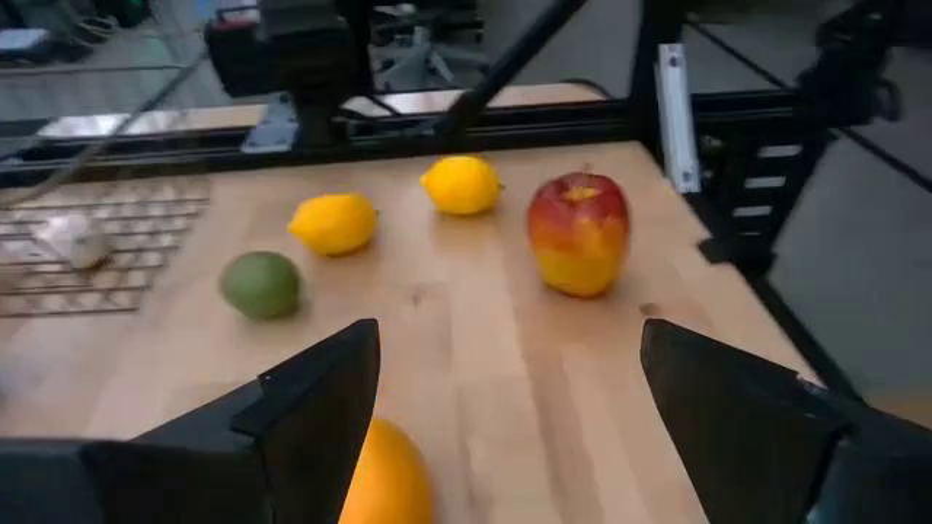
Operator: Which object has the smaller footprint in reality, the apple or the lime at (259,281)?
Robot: the lime
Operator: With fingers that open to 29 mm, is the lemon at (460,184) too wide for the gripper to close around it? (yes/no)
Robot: yes
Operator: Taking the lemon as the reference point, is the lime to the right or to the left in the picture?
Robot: left
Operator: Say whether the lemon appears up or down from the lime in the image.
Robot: up
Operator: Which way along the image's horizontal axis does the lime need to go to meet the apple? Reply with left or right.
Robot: right
